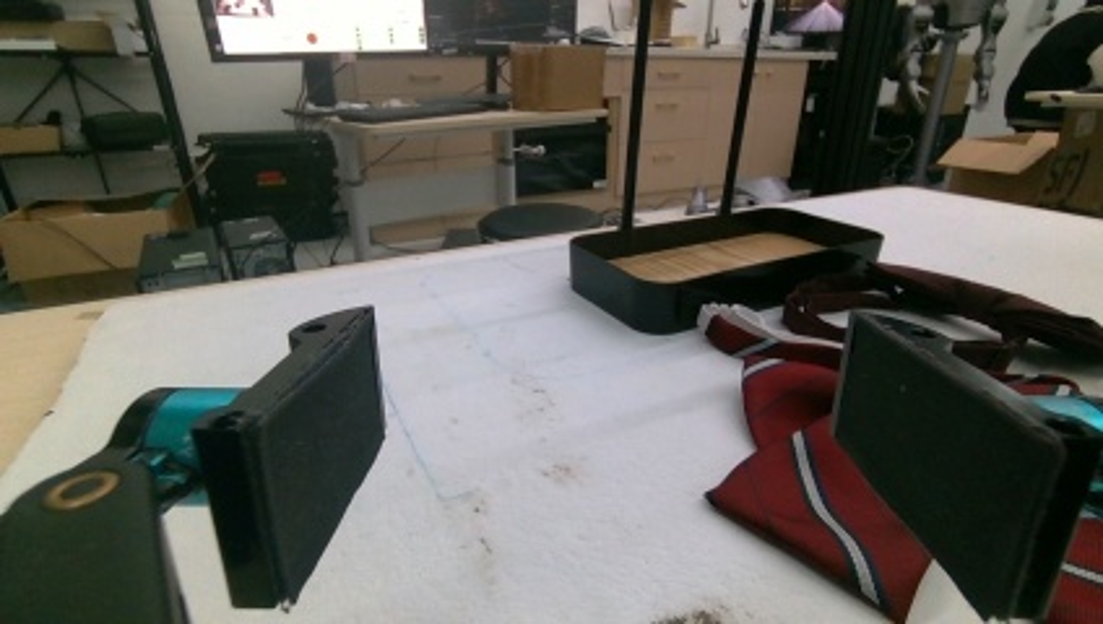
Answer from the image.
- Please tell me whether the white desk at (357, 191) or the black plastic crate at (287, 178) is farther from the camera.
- The black plastic crate
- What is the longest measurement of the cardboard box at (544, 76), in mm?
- 262 millimeters
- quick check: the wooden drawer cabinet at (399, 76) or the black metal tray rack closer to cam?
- The black metal tray rack
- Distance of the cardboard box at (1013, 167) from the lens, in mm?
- 1821 millimeters
